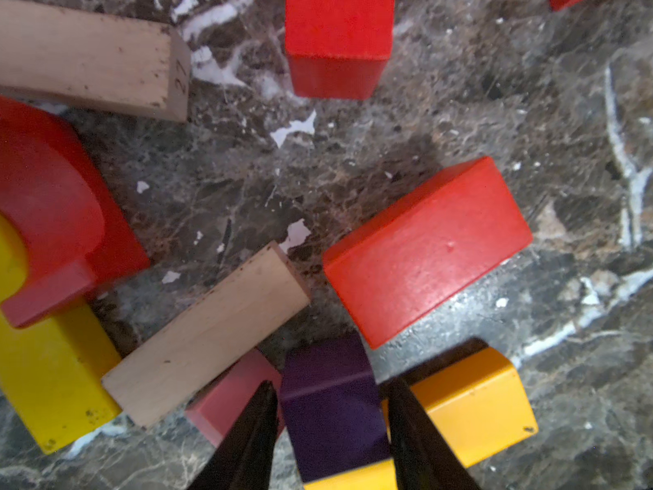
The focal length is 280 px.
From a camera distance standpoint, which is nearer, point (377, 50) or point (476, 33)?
point (377, 50)

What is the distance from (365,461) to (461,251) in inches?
2.59

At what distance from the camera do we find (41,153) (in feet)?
0.280

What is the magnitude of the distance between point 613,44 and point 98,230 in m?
0.202

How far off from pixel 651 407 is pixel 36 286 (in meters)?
0.243

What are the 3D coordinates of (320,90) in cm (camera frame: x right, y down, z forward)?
(-0.2, -5.1, 9.7)

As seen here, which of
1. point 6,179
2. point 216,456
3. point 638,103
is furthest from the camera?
point 638,103

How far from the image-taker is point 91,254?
8.3 cm

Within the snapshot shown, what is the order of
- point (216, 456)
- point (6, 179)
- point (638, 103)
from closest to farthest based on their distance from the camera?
point (216, 456), point (6, 179), point (638, 103)

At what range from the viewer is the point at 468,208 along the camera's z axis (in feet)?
0.266

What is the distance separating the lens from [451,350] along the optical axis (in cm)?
11.8

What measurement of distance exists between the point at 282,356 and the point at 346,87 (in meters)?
0.099

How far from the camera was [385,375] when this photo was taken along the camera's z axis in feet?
0.387

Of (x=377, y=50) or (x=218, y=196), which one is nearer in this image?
(x=377, y=50)

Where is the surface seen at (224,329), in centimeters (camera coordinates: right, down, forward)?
(-3.5, 2.7, 9.7)

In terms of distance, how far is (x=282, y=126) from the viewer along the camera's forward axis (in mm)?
105

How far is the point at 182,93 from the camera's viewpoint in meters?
0.097

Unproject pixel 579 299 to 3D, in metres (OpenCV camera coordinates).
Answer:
(0.109, 0.022, 0.118)

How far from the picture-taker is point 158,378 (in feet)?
0.323

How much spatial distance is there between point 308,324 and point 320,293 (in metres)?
0.013

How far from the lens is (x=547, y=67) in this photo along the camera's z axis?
0.348 feet

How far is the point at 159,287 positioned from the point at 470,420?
12.9 cm
